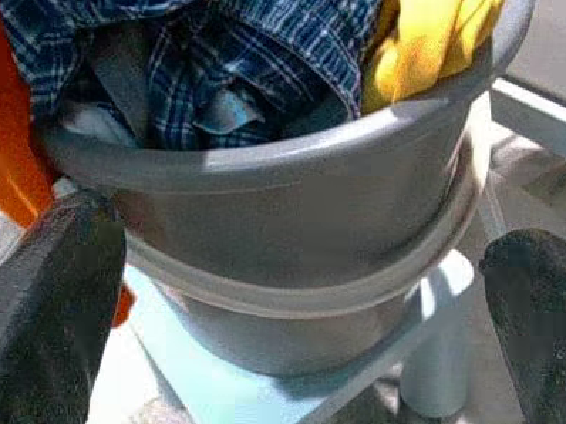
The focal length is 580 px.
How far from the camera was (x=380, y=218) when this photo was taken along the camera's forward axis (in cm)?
30.2

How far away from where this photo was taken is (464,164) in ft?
1.227

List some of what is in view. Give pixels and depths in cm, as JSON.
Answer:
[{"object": "small pale blue stool", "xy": [272, 403], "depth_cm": 50.8}, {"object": "grey bucket", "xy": [286, 245], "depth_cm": 28.7}]

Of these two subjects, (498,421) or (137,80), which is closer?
(137,80)

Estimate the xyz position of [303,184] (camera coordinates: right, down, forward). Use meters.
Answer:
(0.009, -0.012, 0.258)

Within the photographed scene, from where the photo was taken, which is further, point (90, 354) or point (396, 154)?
point (396, 154)

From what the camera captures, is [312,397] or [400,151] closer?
[400,151]

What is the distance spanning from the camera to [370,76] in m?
0.265

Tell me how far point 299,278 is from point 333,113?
9.2 centimetres

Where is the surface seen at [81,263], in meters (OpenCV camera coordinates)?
(-0.029, 0.007, 0.080)

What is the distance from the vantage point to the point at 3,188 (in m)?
0.266

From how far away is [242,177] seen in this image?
24.1cm

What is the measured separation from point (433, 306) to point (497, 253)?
17.87 inches

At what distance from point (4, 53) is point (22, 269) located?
0.196 meters

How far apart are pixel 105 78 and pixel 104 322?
194 mm

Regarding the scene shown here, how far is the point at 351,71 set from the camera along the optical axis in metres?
0.258

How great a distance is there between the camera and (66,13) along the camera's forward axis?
0.228 meters

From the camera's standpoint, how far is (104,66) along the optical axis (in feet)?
0.849
